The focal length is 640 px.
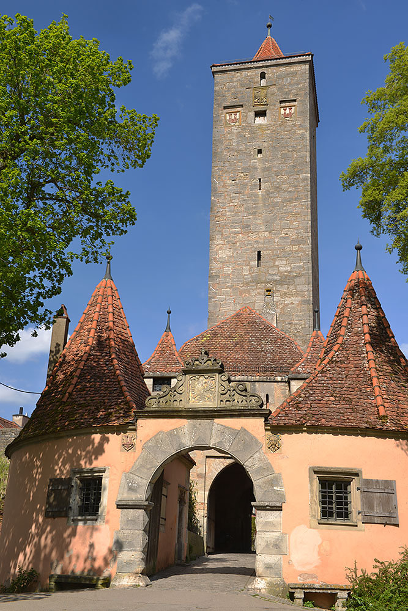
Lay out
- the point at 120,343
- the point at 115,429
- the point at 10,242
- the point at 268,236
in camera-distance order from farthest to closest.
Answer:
the point at 268,236 → the point at 120,343 → the point at 115,429 → the point at 10,242

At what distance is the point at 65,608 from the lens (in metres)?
9.27

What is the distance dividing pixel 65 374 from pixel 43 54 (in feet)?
22.8

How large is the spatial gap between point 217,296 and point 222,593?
20055 mm

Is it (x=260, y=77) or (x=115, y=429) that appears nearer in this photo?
(x=115, y=429)

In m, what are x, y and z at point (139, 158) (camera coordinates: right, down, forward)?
(-1.36, -3.11, 13.55)

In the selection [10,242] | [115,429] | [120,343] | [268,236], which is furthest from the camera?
[268,236]

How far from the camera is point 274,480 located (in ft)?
39.0

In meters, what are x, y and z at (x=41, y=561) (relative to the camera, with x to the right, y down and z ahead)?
(-3.14, 4.95, 12.39)

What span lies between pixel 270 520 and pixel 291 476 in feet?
2.91

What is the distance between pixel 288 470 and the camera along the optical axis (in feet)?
39.1

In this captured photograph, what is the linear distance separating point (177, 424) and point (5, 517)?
484 centimetres

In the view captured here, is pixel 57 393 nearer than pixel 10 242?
No

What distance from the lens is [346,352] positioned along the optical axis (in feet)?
44.9

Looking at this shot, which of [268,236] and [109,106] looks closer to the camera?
[109,106]

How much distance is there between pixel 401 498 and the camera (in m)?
11.6

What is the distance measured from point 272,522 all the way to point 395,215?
6275mm

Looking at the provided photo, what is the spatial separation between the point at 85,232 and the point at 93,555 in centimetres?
616

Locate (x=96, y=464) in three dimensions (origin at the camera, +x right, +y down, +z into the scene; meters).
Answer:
(-2.10, 3.12, 12.54)

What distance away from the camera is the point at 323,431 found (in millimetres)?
12047

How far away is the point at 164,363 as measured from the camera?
69.0ft

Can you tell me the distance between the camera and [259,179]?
1251 inches

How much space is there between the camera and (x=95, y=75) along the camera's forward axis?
1227 cm
